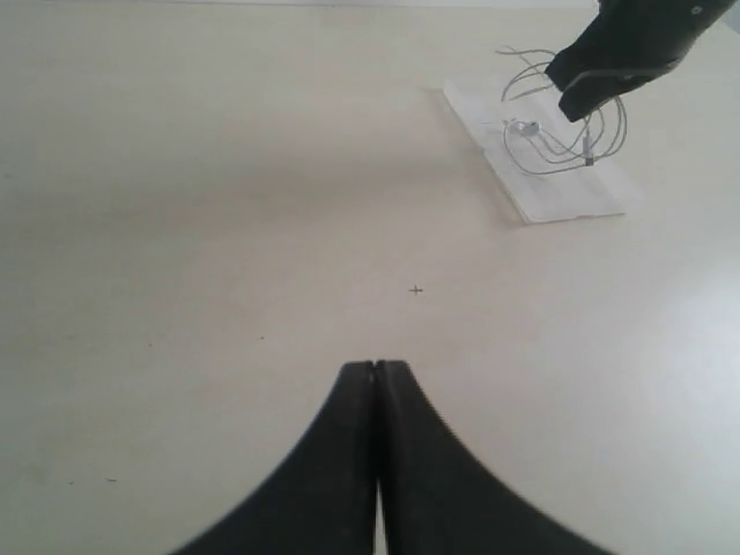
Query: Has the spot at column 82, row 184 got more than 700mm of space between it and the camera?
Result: no
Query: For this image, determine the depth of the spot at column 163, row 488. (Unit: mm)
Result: 270
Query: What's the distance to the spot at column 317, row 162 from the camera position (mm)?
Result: 447
